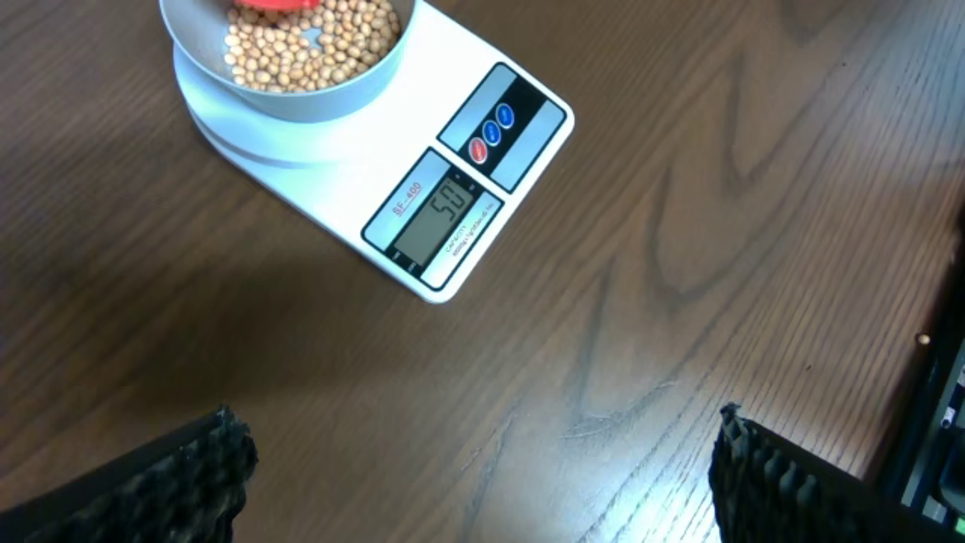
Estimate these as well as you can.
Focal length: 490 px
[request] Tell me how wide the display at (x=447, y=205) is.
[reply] 0.021 m
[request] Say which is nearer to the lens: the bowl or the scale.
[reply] The bowl
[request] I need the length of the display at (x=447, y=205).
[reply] 0.051 m
